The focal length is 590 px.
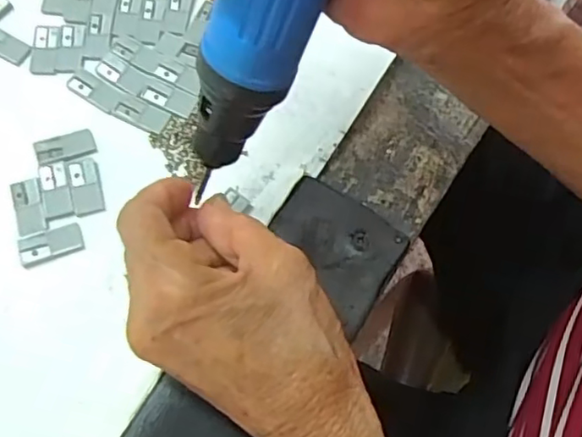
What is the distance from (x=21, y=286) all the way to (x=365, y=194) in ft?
0.539

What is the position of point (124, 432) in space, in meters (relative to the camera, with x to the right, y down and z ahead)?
(-0.065, 0.084, 0.233)

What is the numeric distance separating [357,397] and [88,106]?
0.199 meters

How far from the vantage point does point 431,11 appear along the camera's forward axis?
17.4 centimetres

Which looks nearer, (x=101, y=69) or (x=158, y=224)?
(x=158, y=224)

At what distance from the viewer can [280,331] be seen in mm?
197

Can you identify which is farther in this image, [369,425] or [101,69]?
[101,69]

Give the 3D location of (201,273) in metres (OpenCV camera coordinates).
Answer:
(-0.029, 0.018, 0.196)

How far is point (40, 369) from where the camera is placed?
0.832 ft

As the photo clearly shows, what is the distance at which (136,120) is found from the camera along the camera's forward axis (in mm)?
298

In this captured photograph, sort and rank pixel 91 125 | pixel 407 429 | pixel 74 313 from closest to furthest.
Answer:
1. pixel 74 313
2. pixel 91 125
3. pixel 407 429

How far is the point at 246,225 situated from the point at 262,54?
72 millimetres

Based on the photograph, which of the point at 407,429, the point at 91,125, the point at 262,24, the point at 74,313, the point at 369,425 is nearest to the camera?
the point at 262,24

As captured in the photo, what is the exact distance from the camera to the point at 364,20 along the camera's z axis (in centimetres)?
18.5

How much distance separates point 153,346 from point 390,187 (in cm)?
14.6

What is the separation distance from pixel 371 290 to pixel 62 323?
137 mm

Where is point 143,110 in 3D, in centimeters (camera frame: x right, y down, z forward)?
(-7.5, -5.5, 30.0)

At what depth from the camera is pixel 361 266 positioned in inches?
10.37

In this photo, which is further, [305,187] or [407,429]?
[407,429]

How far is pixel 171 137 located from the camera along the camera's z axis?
295 millimetres

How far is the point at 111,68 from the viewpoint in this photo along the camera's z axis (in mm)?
308

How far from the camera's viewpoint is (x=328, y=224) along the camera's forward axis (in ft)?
0.888

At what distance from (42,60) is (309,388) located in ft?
0.742
